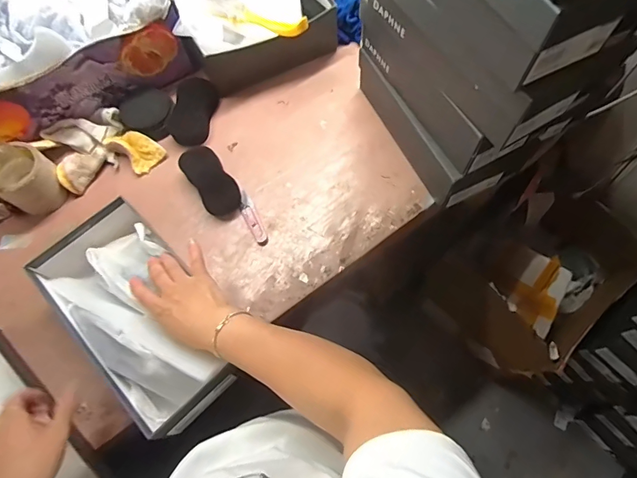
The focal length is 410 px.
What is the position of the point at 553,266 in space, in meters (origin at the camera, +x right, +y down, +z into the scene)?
(0.566, 0.065, 0.950)

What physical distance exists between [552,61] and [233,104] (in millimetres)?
550

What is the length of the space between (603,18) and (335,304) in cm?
48.4

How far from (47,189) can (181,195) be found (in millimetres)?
198

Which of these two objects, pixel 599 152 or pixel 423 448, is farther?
pixel 599 152

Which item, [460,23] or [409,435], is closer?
[409,435]

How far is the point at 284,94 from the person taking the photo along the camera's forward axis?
30.67 inches

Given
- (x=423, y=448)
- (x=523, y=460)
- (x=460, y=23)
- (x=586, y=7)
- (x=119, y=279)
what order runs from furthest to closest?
(x=523, y=460), (x=119, y=279), (x=460, y=23), (x=586, y=7), (x=423, y=448)

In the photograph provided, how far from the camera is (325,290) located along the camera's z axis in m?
0.640

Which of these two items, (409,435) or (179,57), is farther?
(179,57)

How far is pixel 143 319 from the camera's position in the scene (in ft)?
1.859

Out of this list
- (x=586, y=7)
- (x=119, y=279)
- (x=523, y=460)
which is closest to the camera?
(x=586, y=7)

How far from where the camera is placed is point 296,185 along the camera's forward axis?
2.299ft

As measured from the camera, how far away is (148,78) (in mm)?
759

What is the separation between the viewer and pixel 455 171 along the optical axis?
0.581m

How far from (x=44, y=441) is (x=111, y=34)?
0.588 meters

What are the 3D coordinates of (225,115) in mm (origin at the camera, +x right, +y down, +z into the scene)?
(-168, -226, 761)

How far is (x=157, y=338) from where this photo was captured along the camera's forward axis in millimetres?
541

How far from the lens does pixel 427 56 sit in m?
0.545

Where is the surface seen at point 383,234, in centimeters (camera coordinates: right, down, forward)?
(10.6, -0.7, 65.5)

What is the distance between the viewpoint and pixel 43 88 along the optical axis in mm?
655

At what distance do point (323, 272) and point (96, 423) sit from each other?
37.2 cm

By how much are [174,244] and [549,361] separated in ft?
2.570
